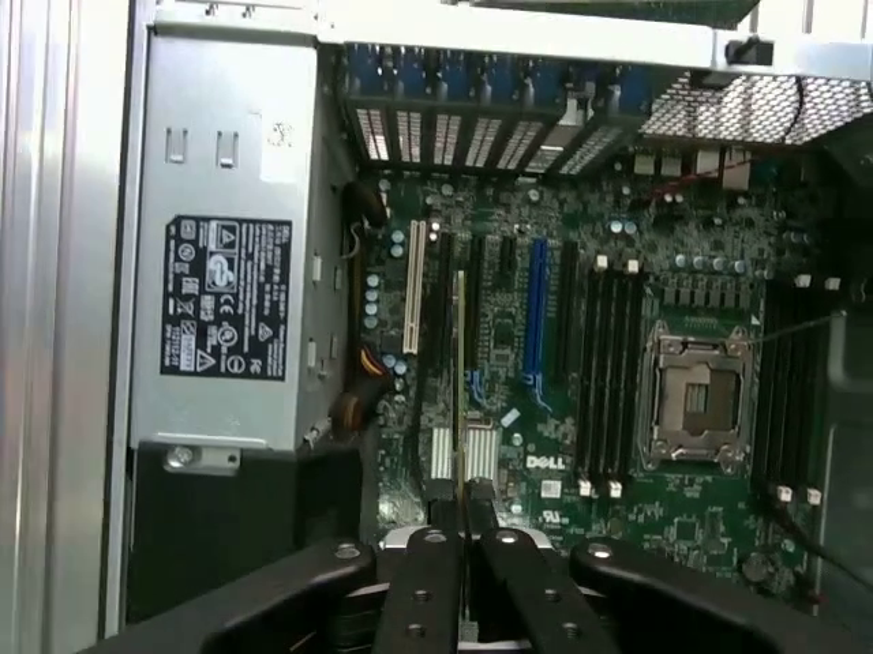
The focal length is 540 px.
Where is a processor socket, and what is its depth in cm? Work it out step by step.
Pixel: (696, 378)
Opposite edges: (692, 459), (700, 338)
Size in pixels = sqrt((700 - 692)**2 + (459 - 338)**2) = 121 px
Actual size ~ 8.3 cm
Distance from the camera = focal length * actual size / size in pixels = 540 * 8.3 / 121 = 37.0 cm
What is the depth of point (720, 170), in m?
0.34
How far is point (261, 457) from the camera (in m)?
0.22
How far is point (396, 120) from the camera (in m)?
0.28
